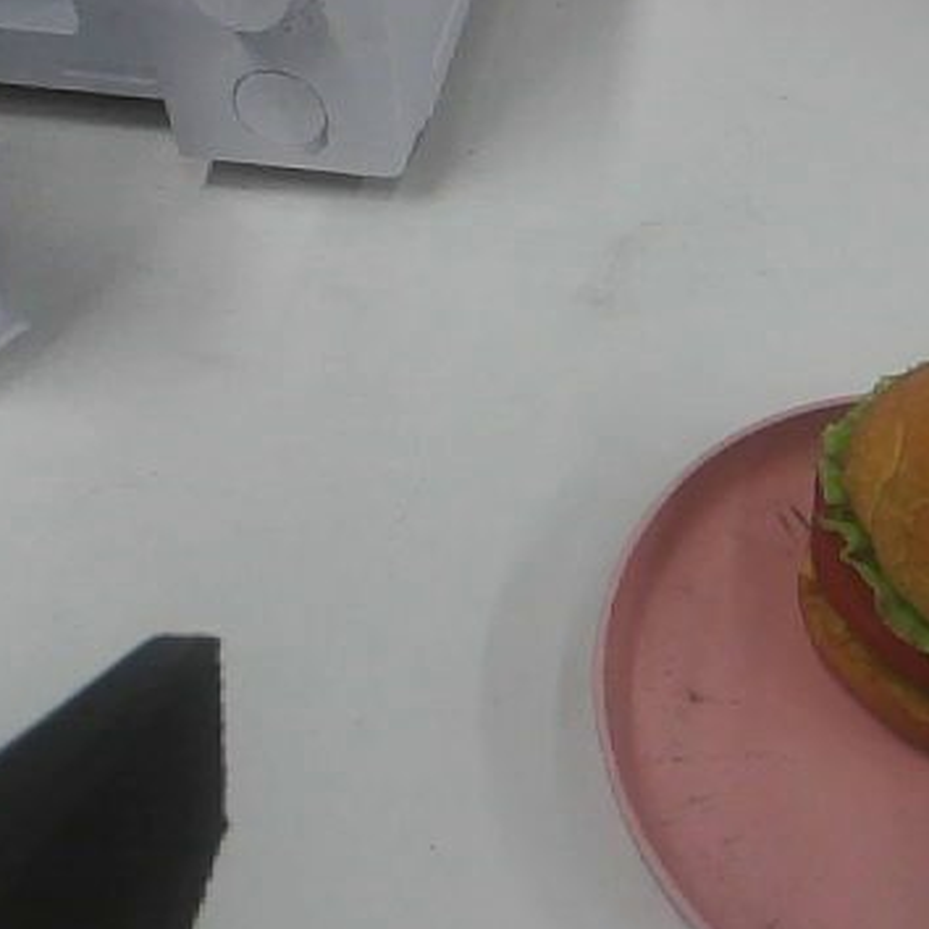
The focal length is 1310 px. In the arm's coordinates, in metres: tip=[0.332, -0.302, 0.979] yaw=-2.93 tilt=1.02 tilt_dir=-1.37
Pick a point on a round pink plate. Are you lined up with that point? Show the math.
Round pink plate: at (720, 793)
Going straight down, the gripper lands: below the picture
Gap right in the picture ≈ 0.047 m
Gap up in the picture ≈ 0.088 m
Picture right, in the arm's axes = (cos(yaw), sin(yaw)) = (cos(-2.93), sin(-2.93)) = (-0.978, -0.210)
Picture up, in the arm's axes = (-sin(yaw), cos(yaw)) = (0.210, -0.978)
Move = gap right · picture right + gap up · picture up = 0.047 · (-0.978, -0.210) + 0.088 · (0.210, -0.978) = (-0.027, -0.096) m
Target = tip + move = (0.332, -0.302) + (-0.027, -0.096) = (0.305, -0.398) m
Length of the move = √((-0.027)² + (-0.096)²) = 0.100 m
Lined up (within 0.02 m)? 0.100 ≥ 0.02, so no
